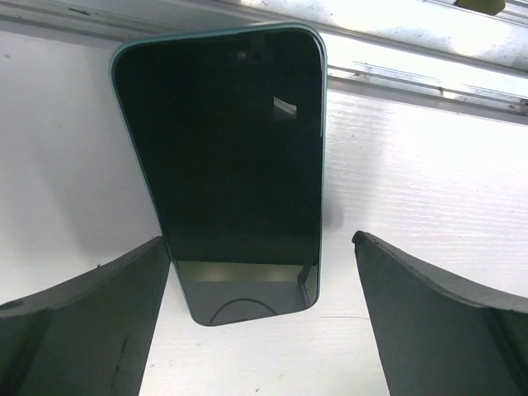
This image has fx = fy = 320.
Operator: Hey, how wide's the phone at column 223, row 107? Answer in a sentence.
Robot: A grasp on the phone at column 223, row 107 requires a jaw opening of about 68 mm.
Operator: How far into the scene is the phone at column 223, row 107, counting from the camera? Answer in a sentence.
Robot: Along the camera's viewing axis, the phone at column 223, row 107 is 109 mm out.
